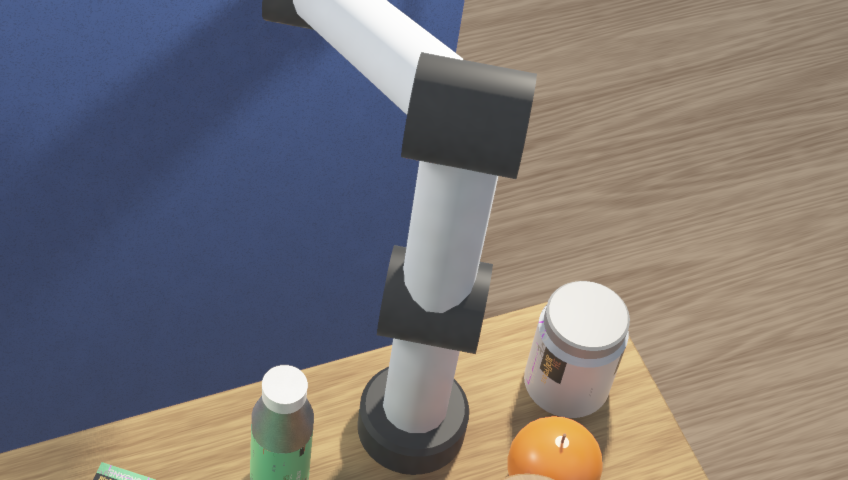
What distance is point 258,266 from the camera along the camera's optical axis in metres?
1.667

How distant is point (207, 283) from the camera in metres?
1.656

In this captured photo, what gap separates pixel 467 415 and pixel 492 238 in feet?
3.025

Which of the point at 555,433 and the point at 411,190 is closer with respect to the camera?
the point at 555,433

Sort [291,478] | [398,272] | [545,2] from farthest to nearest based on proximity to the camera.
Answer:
1. [545,2]
2. [291,478]
3. [398,272]

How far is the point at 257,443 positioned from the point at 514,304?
0.965 m

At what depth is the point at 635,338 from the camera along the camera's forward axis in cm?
200.6

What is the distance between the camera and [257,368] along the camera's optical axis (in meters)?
1.826

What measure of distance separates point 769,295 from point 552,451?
1.015 metres

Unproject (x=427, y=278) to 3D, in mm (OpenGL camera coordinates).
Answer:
(2, -24, -1003)

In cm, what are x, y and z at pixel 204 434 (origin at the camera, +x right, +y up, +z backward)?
(-16.3, -14.4, -117.4)

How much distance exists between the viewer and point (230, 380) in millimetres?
1824

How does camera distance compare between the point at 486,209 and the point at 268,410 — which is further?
the point at 268,410

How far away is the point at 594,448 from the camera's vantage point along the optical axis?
1.137m

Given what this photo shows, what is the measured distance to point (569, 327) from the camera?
1.148m

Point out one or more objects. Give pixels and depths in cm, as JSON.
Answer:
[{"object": "bottle", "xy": [282, 427], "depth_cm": 106.1}]

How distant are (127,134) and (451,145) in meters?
0.614

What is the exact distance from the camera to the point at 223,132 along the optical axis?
4.844 ft
